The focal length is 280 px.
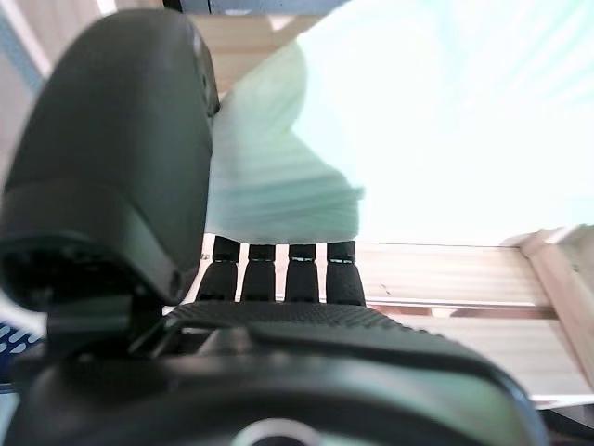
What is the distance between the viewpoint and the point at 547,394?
22.9 cm

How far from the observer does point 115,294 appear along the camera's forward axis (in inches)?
2.02

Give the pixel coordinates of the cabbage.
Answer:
(419, 121)
